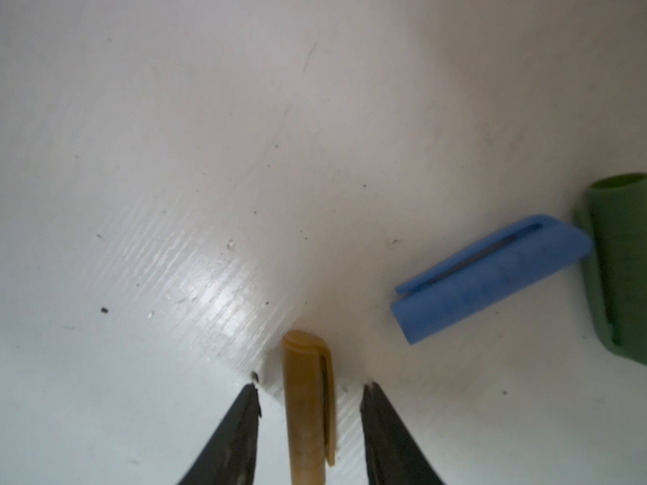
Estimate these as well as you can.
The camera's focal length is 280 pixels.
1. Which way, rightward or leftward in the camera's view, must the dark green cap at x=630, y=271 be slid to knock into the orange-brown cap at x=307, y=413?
leftward
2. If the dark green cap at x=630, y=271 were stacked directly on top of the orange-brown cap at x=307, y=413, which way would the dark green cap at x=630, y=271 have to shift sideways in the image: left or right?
left
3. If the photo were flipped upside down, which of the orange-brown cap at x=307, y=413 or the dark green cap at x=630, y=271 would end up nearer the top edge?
the orange-brown cap
